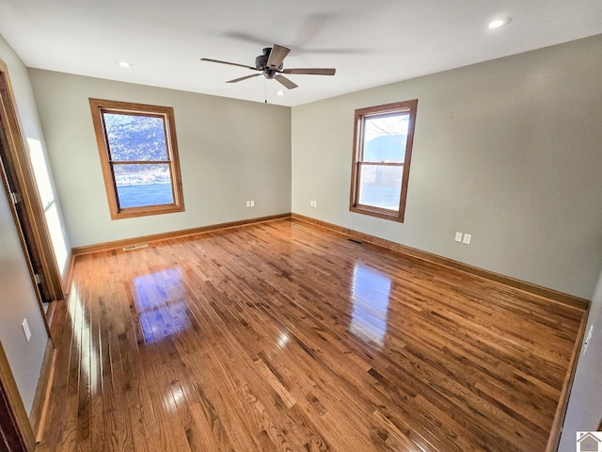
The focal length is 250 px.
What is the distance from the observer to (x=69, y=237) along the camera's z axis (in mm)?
3453

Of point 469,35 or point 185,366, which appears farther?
point 469,35

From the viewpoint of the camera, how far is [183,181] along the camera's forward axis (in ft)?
14.1

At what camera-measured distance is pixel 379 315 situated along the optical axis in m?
2.30

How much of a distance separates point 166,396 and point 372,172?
3.81 m

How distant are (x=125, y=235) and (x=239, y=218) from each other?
6.37 feet

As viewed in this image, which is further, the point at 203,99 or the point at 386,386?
the point at 203,99

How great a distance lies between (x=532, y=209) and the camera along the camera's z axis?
2.58 m

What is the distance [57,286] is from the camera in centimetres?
246

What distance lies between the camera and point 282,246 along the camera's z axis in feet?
13.3

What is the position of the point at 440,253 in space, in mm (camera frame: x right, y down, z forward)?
(1881, 374, 3367)

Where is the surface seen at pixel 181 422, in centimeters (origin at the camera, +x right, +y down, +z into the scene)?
(-65, 106, 135)

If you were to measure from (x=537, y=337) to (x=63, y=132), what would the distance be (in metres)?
5.59

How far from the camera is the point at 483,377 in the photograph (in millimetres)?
1670

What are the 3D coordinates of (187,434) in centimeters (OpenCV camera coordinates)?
(-59, 108, 129)

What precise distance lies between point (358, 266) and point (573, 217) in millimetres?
2140

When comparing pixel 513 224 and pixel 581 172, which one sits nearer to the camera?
pixel 581 172

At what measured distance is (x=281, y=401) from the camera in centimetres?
148

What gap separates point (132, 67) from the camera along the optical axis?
2.96 m

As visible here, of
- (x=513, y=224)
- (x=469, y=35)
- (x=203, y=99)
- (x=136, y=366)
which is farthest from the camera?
(x=203, y=99)

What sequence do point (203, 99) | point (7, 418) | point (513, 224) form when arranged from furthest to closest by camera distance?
point (203, 99), point (513, 224), point (7, 418)

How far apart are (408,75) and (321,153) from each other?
6.53 ft

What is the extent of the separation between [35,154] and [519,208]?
202 inches
